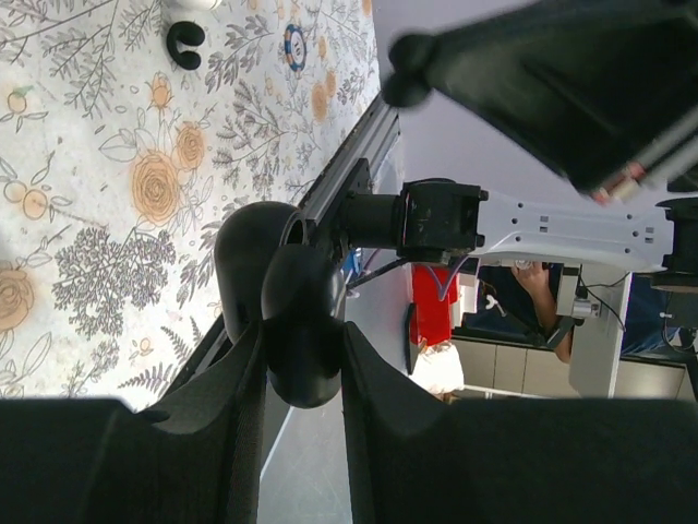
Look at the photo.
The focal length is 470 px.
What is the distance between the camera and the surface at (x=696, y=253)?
~47.8 cm
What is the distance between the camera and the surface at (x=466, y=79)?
~16.9 cm
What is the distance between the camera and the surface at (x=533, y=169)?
~79.7 cm
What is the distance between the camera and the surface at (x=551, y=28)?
~16.1 cm
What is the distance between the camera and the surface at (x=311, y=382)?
~13.5 cm
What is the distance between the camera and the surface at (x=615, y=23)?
~16.0 cm
